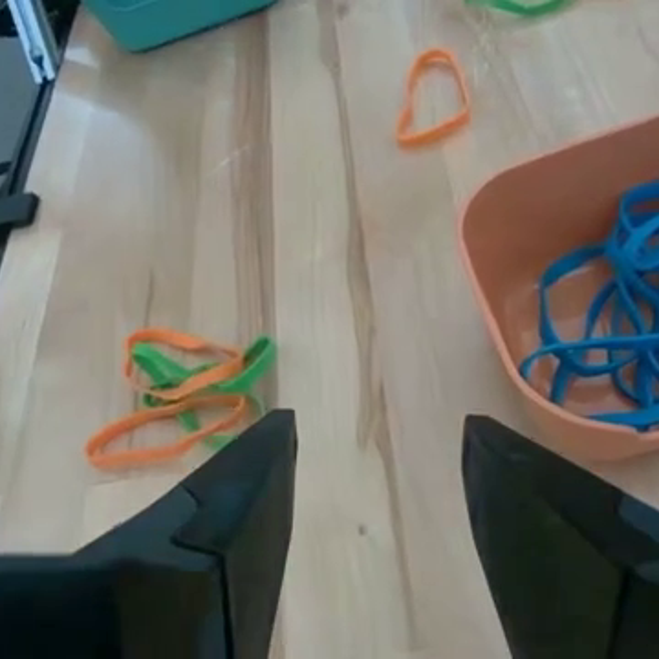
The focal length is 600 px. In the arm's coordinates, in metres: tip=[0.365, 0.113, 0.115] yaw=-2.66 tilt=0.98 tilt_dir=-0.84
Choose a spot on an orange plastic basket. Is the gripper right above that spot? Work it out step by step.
Orange plastic basket: pixel (509, 238)
Where the gripper would land: (480, 565)
Gap right in the picture ~ 0.031 m
Gap up in the picture ~ 0.113 m
Picture right, in the arm's axes = (cos(yaw), sin(yaw)) = (cos(-2.66), sin(-2.66)) = (-0.886, -0.463)
Picture up, in the arm's axes = (-sin(yaw), cos(yaw)) = (0.463, -0.886)
Move = gap right * picture right + gap up * picture up = 0.031 * (-0.886, -0.463) + 0.113 * (0.463, -0.886) = (0.025, -0.114) m
Target = tip + move = (0.365, 0.113) + (0.025, -0.114) = (0.390, -0.001) m
Distance to move = sqrt(0.025**2 + (-0.114)**2) = 0.117 m
Lined up (within 0.02 m)? 0.117 >= 0.02, so no
